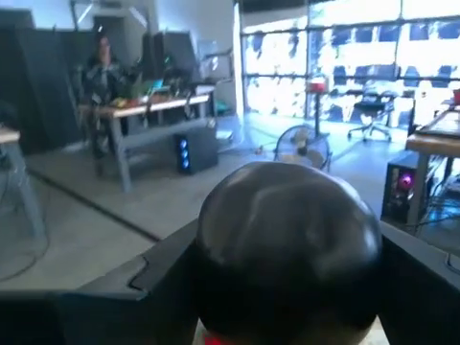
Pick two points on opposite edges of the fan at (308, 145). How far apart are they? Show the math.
Physical span ≈ 56.0 cm
Edges: (278, 140), (330, 150)
Span in the image = sqrt((330 - 278)^2 + (150 - 140)^2) = 53 px
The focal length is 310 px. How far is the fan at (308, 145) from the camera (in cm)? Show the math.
Distance = focal length * physical span / span in the image = 310 * 56.0 / 53 = 327.5 cm
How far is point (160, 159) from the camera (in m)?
4.003
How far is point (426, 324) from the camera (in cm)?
6.8
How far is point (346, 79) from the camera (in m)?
4.585
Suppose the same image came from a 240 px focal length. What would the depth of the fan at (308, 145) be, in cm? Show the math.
Distance = focal length * physical span / span in the image = 240 * 56.0 / 53 = 253.6 cm
